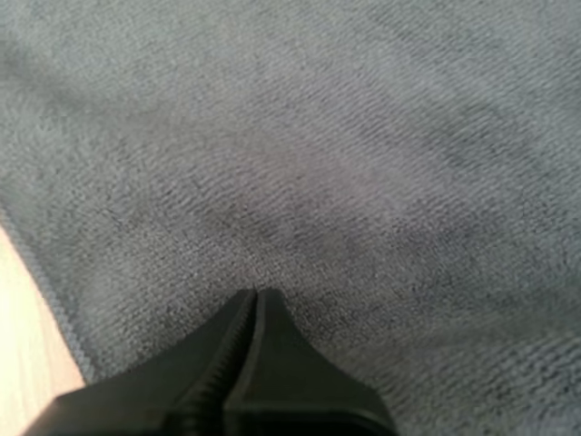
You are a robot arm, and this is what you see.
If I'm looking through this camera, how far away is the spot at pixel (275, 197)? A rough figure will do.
16cm
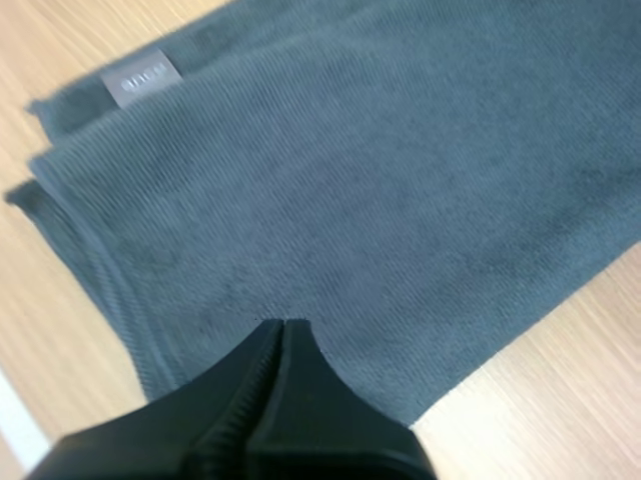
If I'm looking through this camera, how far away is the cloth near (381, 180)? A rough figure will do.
18cm
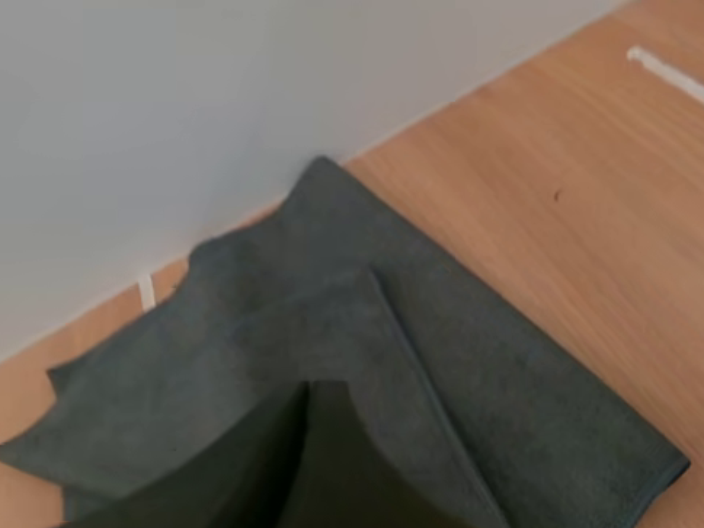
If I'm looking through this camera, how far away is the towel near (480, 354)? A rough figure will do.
34cm
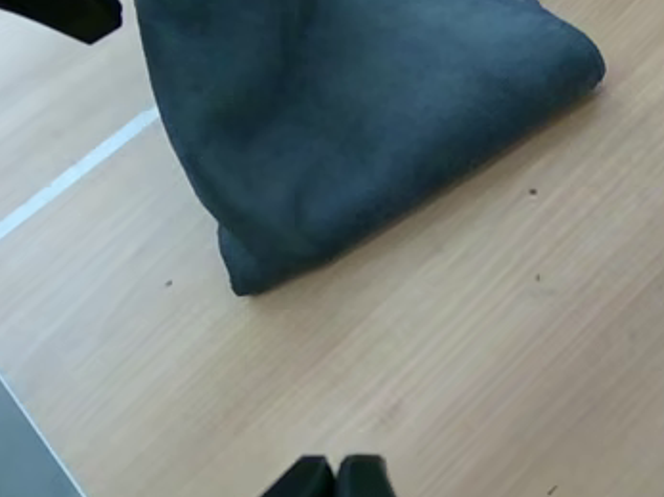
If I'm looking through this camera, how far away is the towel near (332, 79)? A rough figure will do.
40cm
